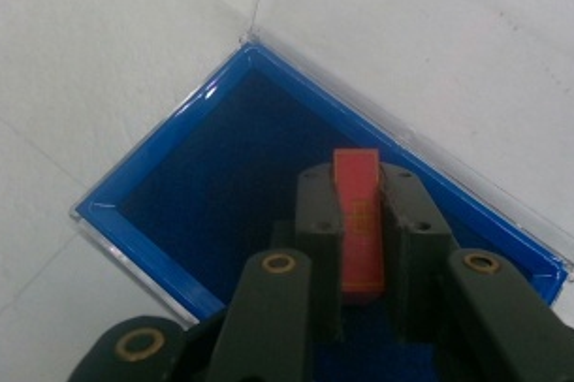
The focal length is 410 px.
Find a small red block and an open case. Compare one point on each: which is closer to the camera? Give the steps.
Small red block: pixel (358, 221), depth ≈ 9.4 cm
Open case: pixel (202, 177), depth ≈ 13.1 cm
Compare the depths: 9.4 < 13.1
Answer: small red block
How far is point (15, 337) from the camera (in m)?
0.128
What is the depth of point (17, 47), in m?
0.160
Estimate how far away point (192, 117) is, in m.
0.136
